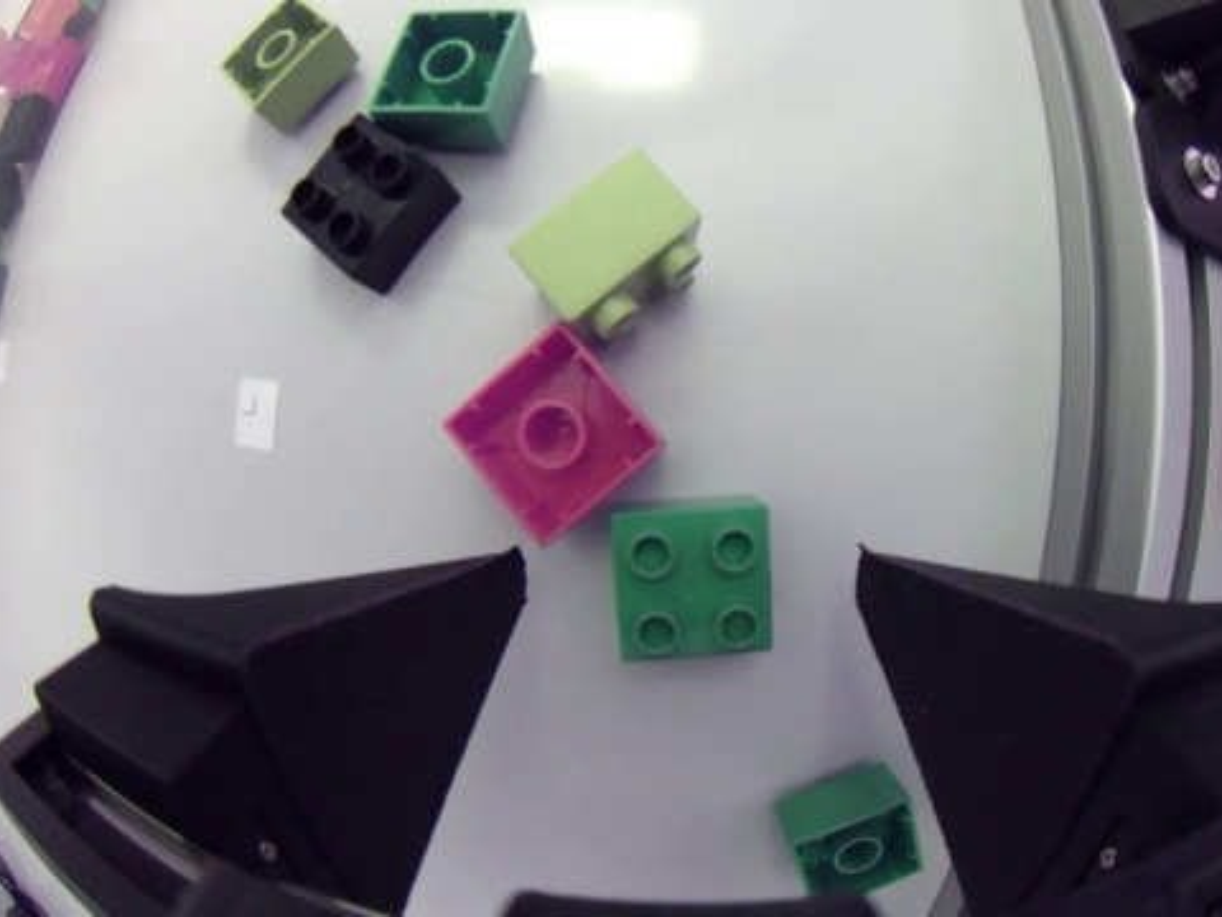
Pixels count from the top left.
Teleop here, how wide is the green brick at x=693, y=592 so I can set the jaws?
0.031 metres
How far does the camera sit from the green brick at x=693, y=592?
0.111 metres
